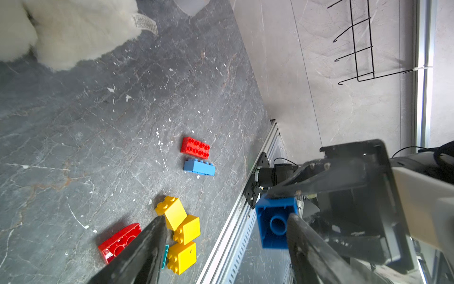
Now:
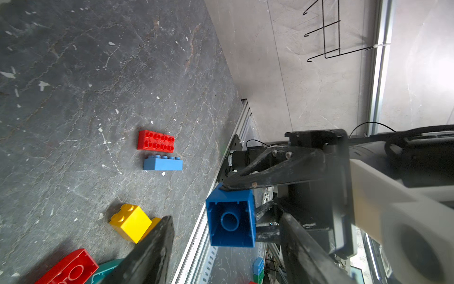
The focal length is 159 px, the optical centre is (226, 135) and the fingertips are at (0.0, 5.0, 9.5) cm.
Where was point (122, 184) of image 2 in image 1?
[167, 179]
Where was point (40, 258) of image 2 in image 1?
[109, 224]
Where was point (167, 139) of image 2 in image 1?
[204, 146]
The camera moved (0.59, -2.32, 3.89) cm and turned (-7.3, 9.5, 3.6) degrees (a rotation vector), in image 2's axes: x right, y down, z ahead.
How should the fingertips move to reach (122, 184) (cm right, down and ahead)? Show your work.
Match in image 1: (167, 179)
Lens distortion: small
Corrected for the turn = (167, 179) rotated by (7.3, -9.5, -3.6) degrees = (140, 165)
Disparity in y = 165 - 184 = -19 px
Pixels from centre = 165 - 135 = 30 px
Depth = (focal length · move down - pixels from centre · move ahead) / disparity = (159 · (-2.32) - 30 · 3.89) / (-19) = (-368.88 - 116.7) / (-19) = -485.58 / (-19) = 25.6 cm
Right of the camera ≈ -16.7 cm
Down from the camera ≈ 7.5 cm
Offset = (right, down, depth) - fingertips = (-16.7, 7.5, 25.6) - (0.0, 5.0, 9.5) = (-16.7, 2.5, 16.1) cm
Between the fingers? no
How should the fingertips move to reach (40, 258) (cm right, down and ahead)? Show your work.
Match in image 1: (109, 224)
Lens distortion: small
Corrected for the turn = (109, 224) rotated by (7.3, -9.5, -3.6) degrees = (79, 218)
Disparity in y = 218 - 258 = -40 px
Pixels from centre = 218 - 135 = 83 px
Depth = (focal length · move down - pixels from centre · move ahead) / disparity = (159 · (-2.32) - 83 · 3.89) / (-40) = (-368.88 - 322.87) / (-40) = -691.75 / (-40) = 17.3 cm
Right of the camera ≈ -20.3 cm
Down from the camera ≈ 12.6 cm
Offset = (right, down, depth) - fingertips = (-20.3, 12.6, 17.3) - (0.0, 5.0, 9.5) = (-20.3, 7.6, 7.8) cm
Between the fingers? no
